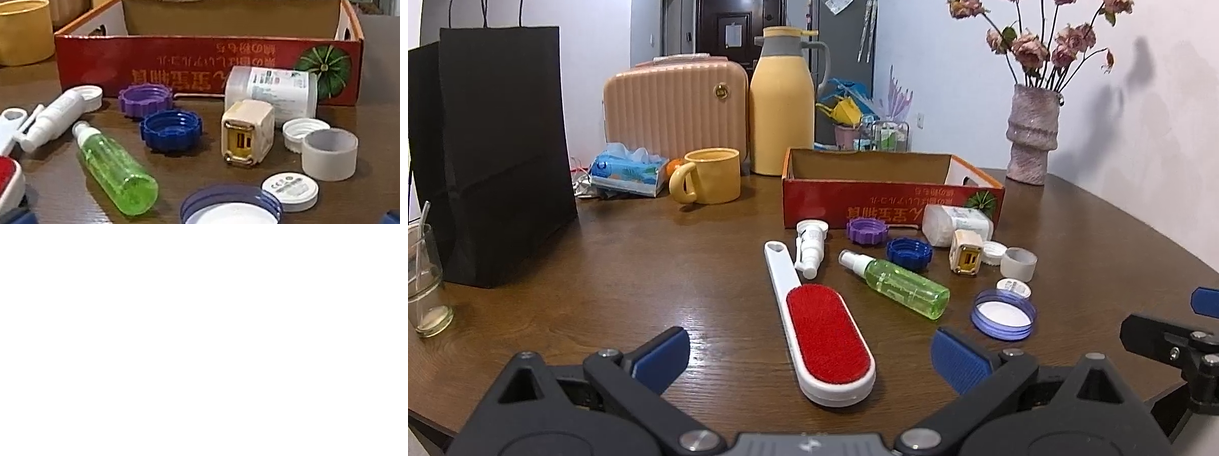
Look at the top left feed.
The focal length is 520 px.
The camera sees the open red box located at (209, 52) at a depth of 527 mm.
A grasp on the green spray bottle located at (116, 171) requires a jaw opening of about 33 mm.
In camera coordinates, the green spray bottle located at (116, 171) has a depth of 364 mm.
